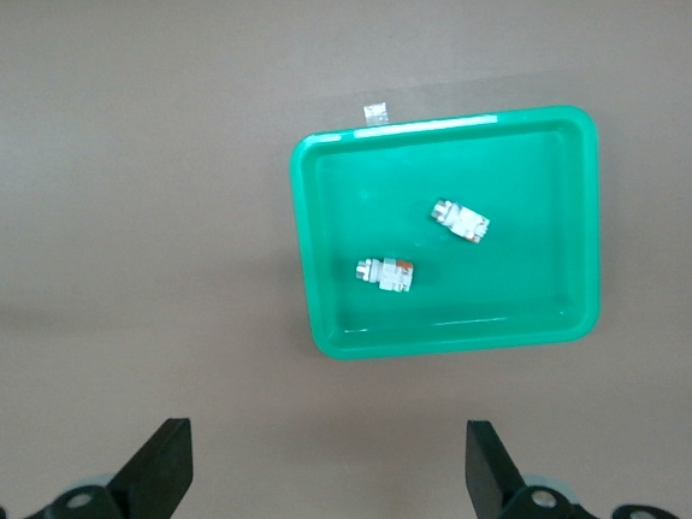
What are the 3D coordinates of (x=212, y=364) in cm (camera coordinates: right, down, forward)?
(-17.5, 13.7, 61.8)

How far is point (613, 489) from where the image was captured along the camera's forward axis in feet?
1.997

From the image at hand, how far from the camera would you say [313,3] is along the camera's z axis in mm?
502

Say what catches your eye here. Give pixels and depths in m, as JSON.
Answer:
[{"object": "green tray", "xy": [332, 176], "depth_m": 0.548}]

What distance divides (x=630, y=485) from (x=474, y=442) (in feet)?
2.062

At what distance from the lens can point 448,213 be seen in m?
0.520

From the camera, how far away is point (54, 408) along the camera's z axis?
2.154ft

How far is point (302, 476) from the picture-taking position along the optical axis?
2.122 feet

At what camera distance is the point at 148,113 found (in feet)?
1.794

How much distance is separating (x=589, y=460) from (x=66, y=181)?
0.753 m

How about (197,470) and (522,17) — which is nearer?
(522,17)

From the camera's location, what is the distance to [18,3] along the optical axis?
0.531 meters

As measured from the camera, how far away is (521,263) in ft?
1.803

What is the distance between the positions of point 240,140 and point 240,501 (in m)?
0.498

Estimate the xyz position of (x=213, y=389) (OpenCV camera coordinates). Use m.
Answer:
(-0.176, 0.173, 0.627)

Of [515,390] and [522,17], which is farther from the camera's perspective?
[515,390]

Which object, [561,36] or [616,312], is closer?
[561,36]

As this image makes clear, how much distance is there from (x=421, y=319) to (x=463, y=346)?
2.36 inches
